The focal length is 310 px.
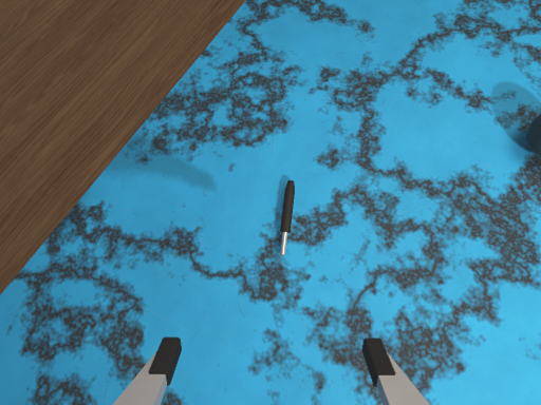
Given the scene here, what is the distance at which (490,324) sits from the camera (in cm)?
20.6

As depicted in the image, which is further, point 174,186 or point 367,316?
point 174,186

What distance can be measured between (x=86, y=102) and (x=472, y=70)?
4.346 feet

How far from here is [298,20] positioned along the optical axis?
31.0cm

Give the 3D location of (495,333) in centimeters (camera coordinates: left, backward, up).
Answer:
(-14.9, -20.4, -8.7)

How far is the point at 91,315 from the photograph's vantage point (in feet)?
0.739

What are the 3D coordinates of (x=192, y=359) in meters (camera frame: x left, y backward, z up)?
(0.053, -0.211, -0.108)

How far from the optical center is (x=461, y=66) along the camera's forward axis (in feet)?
0.913

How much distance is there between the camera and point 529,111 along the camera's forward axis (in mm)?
259

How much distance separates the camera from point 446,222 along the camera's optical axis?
232 millimetres

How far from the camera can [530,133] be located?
9.11 inches

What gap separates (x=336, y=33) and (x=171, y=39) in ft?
3.982

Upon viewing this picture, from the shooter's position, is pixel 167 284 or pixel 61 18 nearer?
pixel 167 284

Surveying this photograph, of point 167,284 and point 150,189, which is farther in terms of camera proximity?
point 150,189

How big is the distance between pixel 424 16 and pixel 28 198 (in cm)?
127.9

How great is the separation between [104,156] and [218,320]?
1091mm

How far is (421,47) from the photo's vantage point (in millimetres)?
288

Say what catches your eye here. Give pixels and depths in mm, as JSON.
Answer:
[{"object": "plug", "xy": [286, 214], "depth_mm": 233}]
